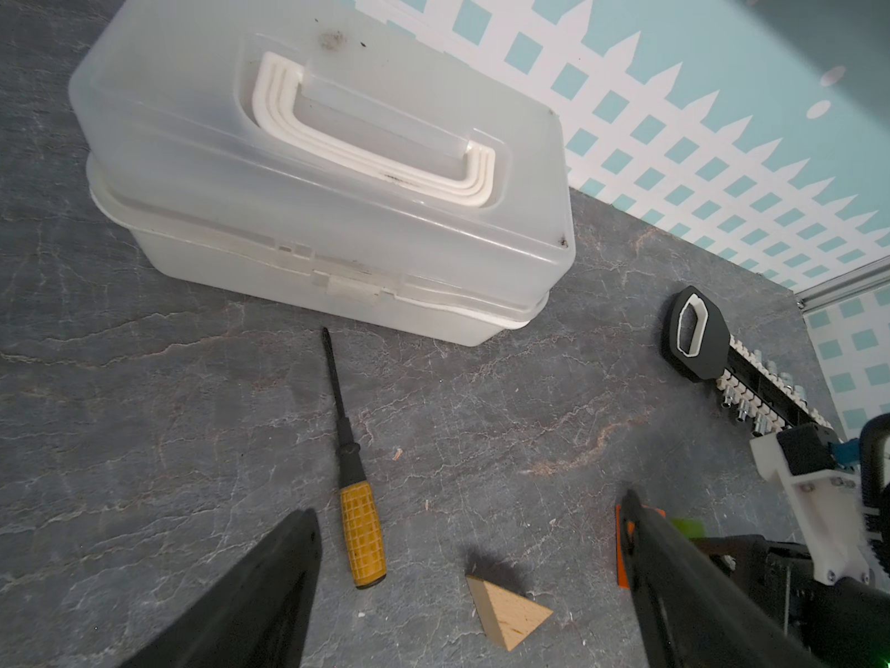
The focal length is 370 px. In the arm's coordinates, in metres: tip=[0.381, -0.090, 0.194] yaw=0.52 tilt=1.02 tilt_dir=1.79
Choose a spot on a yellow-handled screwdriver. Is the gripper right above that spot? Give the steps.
Yellow-handled screwdriver: pixel (361, 537)
Spot straight below the gripper: (348, 534)
Error right in the picture ≈ 0.008 m
Error up in the picture ≈ -0.001 m
Picture right, in the arm's axes = (cos(yaw), sin(yaw)) = (cos(0.52), sin(0.52)) = (0.868, 0.497)
Picture up, in the arm's axes = (-sin(yaw), cos(yaw)) = (-0.497, 0.868)
Move = error right × picture right + error up × picture up = 0.008 × (0.868, 0.497) + (-0.001) × (-0.497, 0.868) = (0.007, 0.003) m
Goal = tip + move = (0.381, -0.090) + (0.007, 0.003) = (0.388, -0.087) m
Distance to move = √(0.007² + 0.003²) = 0.008 m
Lined up (within 0.02 m)? 0.008 < 0.02, so yes
